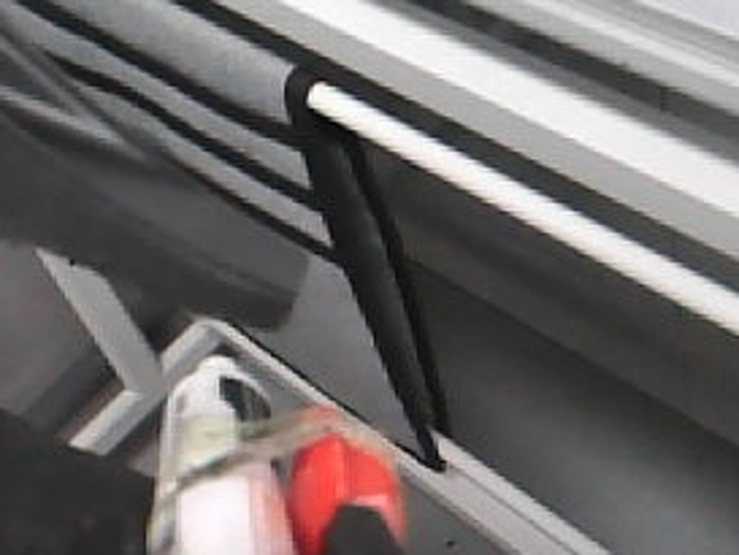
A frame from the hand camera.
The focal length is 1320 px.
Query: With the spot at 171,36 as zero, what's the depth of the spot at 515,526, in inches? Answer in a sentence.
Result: The spot at 515,526 sits 5.9 inches further back.
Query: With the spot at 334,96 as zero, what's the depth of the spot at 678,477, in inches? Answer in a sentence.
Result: The spot at 678,477 sits 22.4 inches further back.
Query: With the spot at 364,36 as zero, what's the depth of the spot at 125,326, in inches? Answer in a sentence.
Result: The spot at 125,326 sits 28.1 inches further back.
